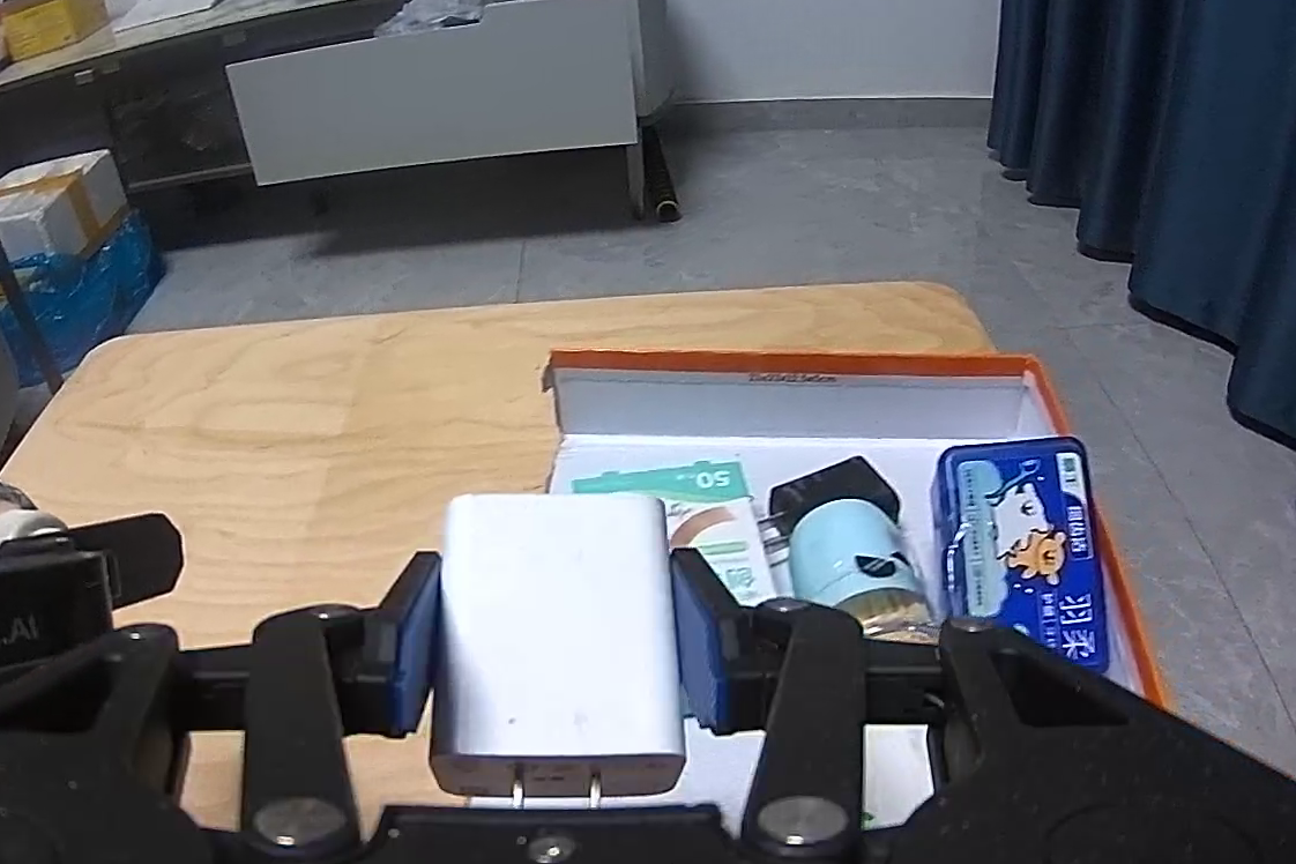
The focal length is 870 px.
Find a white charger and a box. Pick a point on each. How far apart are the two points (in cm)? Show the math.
White charger: pixel (557, 654), depth ≈ 11.5 cm
Box: pixel (788, 379), depth ≈ 37.2 cm
Difference across the image ≈ 10.9 cm
Depth difference = 37.2 - 11.5 = 25.7 cm
Total distance = √(difference across the image² + depth difference²) = √(10.9² + 25.7²) = 27.9 cm
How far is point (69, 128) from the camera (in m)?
1.322
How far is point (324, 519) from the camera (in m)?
0.386
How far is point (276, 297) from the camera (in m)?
1.333
